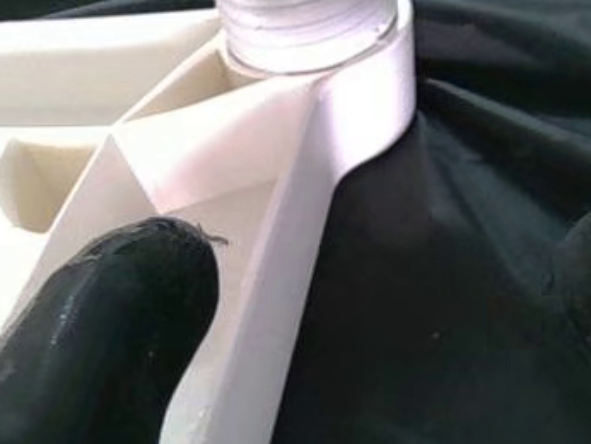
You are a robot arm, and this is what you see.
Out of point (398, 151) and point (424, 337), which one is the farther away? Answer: point (398, 151)
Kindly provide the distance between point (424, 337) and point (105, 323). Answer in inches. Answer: 4.6in
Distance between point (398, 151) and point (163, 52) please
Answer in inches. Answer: 3.4in
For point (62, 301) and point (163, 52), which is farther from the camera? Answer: point (163, 52)
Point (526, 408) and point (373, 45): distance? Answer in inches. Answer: 4.1in
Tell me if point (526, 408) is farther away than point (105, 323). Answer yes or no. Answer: yes
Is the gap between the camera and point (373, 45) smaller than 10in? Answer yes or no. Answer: yes
